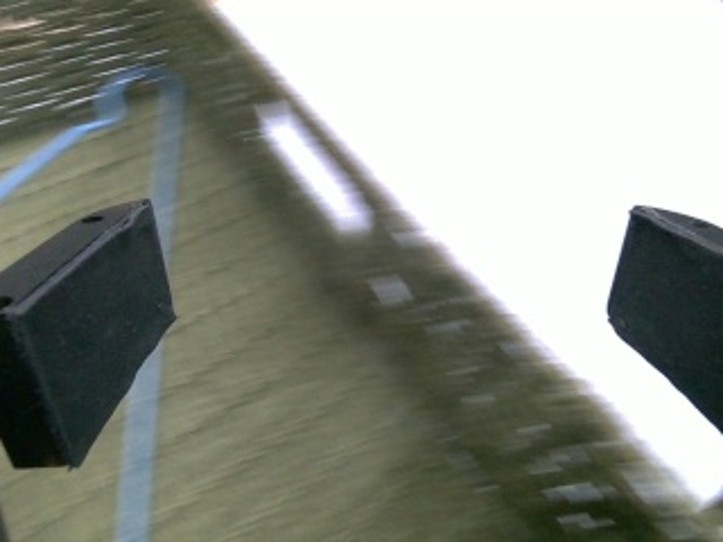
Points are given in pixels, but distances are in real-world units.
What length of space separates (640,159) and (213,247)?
336 millimetres

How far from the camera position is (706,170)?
396 mm

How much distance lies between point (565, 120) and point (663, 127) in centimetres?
9.2

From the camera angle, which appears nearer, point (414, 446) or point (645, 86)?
point (414, 446)

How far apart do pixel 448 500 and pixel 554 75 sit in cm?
37.5

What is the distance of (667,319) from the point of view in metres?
0.081

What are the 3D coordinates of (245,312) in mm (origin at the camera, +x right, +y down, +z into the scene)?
(-63, 23, 264)

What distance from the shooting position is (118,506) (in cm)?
20.6

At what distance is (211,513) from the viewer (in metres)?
0.210

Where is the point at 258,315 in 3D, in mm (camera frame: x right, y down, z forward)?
(-55, 24, 265)

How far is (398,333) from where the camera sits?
0.255 metres

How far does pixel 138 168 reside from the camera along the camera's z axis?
0.307 m

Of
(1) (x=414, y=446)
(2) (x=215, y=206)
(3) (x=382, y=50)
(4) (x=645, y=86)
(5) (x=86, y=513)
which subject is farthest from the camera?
(4) (x=645, y=86)

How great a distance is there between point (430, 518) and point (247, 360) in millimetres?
115

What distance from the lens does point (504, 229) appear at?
32.9cm

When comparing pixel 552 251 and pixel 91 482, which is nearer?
pixel 91 482

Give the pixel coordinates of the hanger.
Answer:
(136, 373)

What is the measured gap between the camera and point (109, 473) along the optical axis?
0.212 meters
